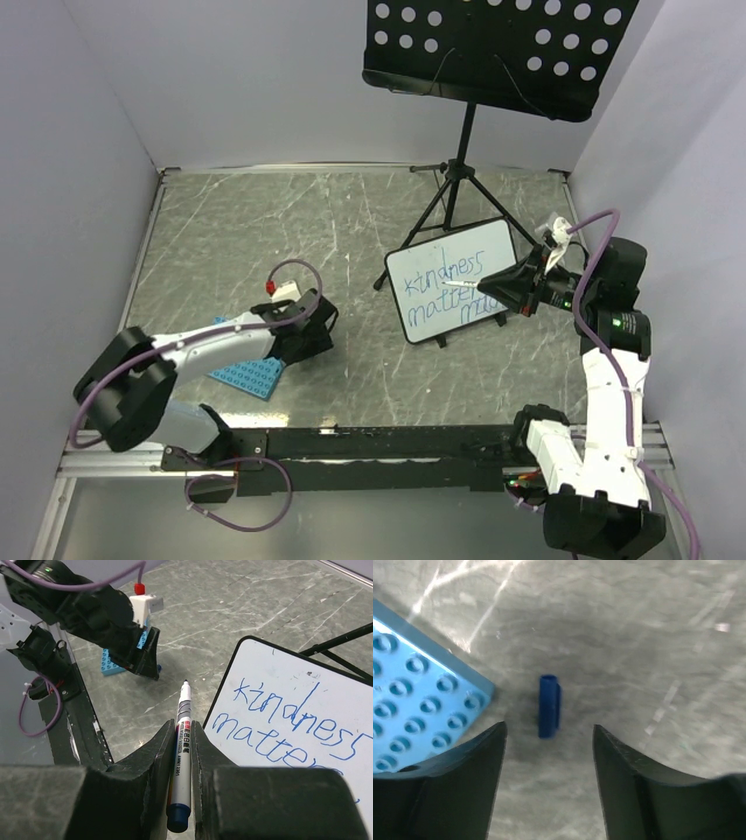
How far is the surface at 511,806 from me, looking through this camera, in cm?
18.9 centimeters
The surface at 543,602 is further than the surface at 618,749 by how much, in cm?
2.9 centimeters
What's the distance from my viewpoint to the surface at 448,618, in cm?
12.4 centimeters
Judging from the image, how far is the surface at 488,655 from the small blue cap at 549,706, in cm?
4.8 centimeters
Determine the distance from the surface at 661,593 to the surface at 618,749. In cm, please.
9.8 centimeters
I'm trying to figure out if the surface at 661,593 or the surface at 737,660 is closer to the camera. Which?
the surface at 661,593
